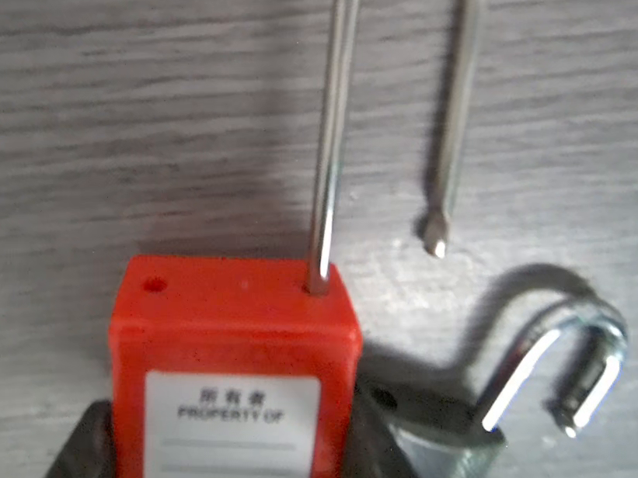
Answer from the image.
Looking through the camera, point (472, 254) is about 11 cm away.
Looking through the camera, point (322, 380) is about 9 cm away.
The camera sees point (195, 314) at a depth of 8 cm.
